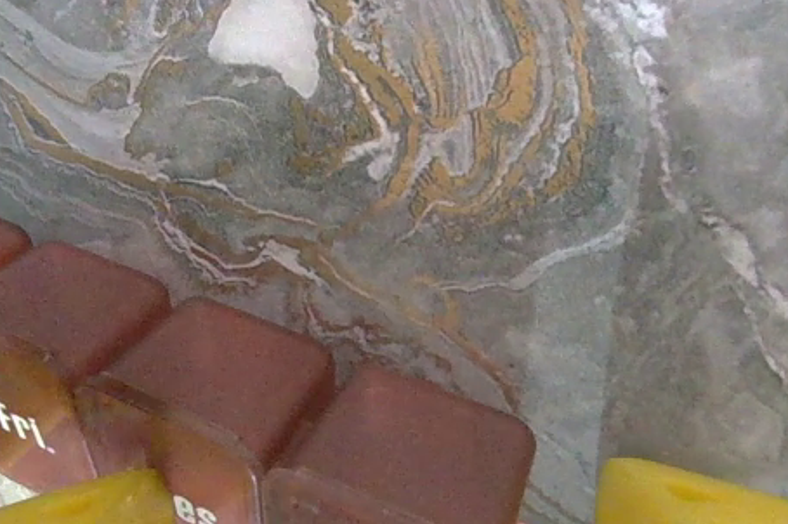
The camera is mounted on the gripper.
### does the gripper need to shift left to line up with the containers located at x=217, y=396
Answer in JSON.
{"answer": true}

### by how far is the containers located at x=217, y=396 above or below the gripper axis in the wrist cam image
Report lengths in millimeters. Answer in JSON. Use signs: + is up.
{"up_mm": 17}

